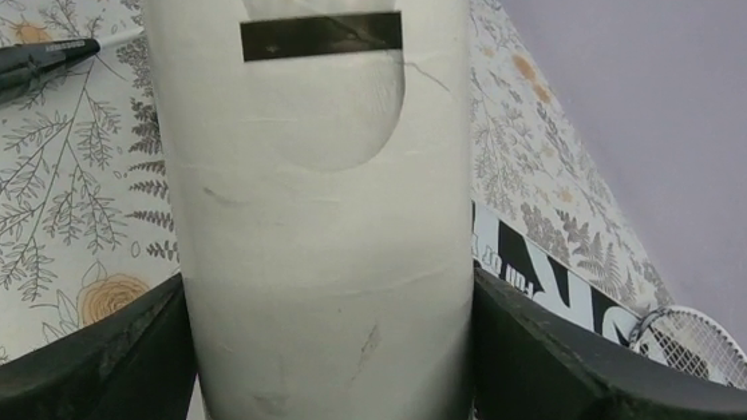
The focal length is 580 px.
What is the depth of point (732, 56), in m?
0.593
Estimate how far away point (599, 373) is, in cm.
7.9
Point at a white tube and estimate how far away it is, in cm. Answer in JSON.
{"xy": [319, 143], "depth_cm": 9.5}
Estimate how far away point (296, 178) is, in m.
0.097
